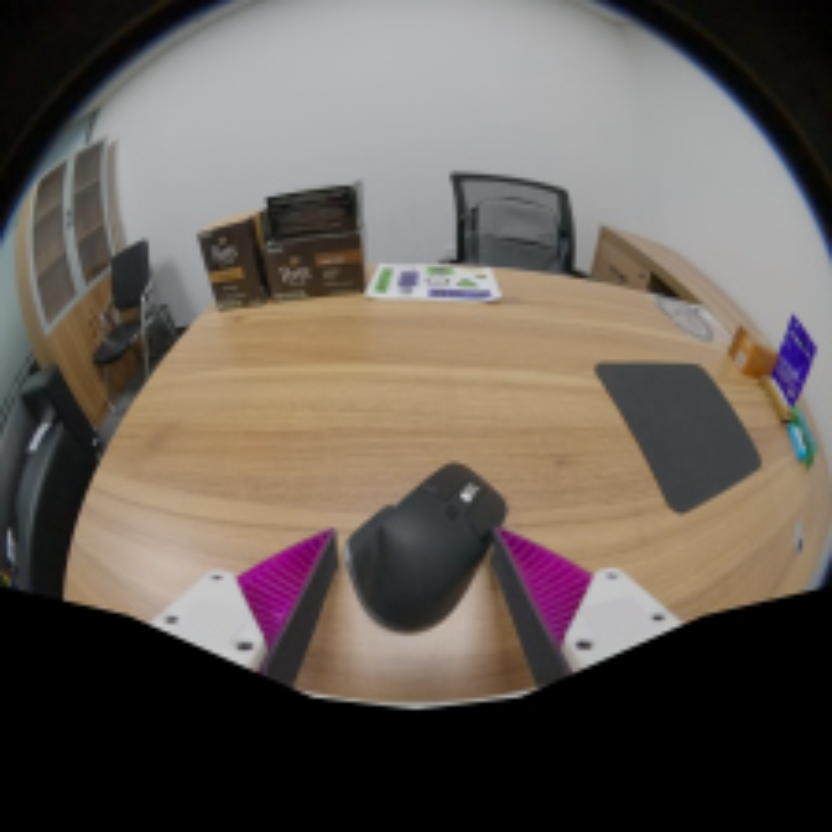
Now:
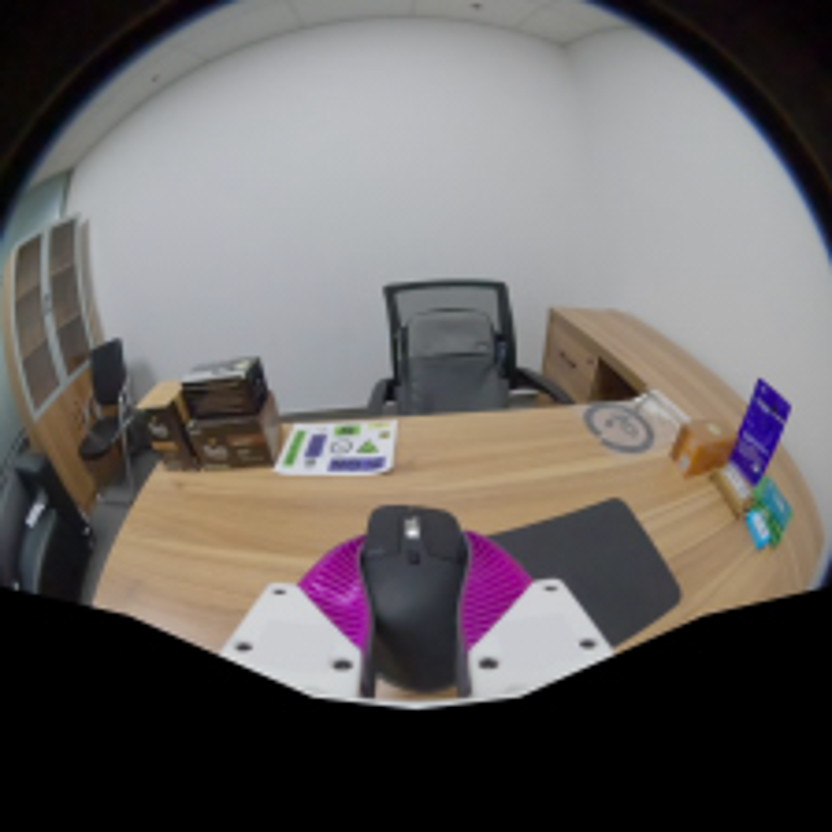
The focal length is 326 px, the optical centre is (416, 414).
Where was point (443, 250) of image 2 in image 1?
[498, 159]
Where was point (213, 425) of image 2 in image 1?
[300, 241]
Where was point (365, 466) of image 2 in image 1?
[469, 295]
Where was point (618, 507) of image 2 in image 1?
[699, 371]
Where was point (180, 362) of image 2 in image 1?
hidden
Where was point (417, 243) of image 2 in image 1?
[473, 149]
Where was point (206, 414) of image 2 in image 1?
[290, 233]
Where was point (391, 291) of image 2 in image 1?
[458, 179]
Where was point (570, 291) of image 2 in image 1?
[616, 218]
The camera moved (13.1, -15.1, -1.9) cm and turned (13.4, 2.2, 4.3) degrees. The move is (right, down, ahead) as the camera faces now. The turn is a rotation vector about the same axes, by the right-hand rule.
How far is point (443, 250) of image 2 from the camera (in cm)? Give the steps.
In image 1: (498, 159)
Lens distortion: too large to triangulate
Depth ≈ 143.9 cm
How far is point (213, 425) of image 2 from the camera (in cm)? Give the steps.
In image 1: (300, 241)
Lens distortion: too large to triangulate
Depth ≈ 44.4 cm
